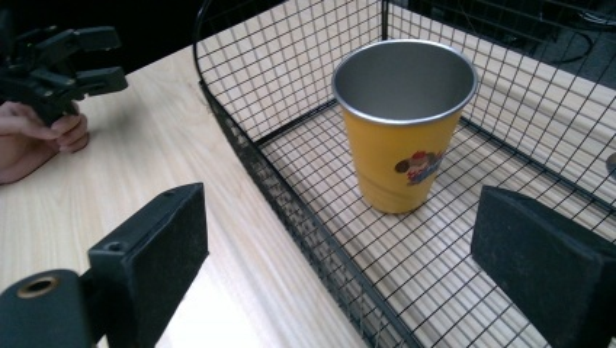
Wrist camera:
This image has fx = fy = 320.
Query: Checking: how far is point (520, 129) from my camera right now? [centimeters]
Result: Maybe 30 centimeters.
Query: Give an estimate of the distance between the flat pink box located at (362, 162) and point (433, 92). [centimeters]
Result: I can't answer that: there isn't a flat pink box in the photo.
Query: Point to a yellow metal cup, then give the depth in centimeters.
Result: (403, 123), 17 centimeters
